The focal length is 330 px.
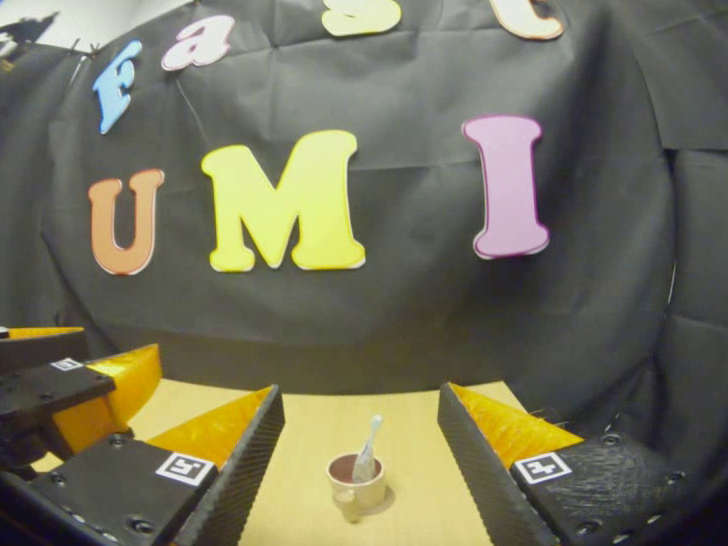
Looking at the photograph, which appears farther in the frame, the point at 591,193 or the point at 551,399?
the point at 551,399

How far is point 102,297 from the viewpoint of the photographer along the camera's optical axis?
2.441ft

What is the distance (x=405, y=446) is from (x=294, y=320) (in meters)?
0.38

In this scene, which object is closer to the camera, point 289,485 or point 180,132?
point 289,485

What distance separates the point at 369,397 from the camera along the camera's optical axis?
73.4 cm

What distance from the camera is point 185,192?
0.67 metres

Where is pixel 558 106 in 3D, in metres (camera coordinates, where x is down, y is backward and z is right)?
(-0.398, -0.513, 0.426)

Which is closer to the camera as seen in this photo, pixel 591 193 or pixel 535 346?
pixel 591 193

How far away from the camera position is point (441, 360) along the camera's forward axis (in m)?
0.70

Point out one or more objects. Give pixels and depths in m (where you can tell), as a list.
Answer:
- wooden desktop (313, 439): 0.579 m
- pale toothbrush (371, 441)
- beige cup (352, 492)

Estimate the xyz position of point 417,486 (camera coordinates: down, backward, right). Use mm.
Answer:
(415, -427, 89)

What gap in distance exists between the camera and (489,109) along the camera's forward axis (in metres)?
0.56

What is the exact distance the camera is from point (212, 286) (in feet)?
2.29

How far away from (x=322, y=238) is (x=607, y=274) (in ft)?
2.10

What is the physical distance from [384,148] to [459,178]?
0.542ft

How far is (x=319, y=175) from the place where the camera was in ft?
2.05

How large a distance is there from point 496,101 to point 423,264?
433mm

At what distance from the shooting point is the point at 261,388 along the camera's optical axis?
75.8 cm
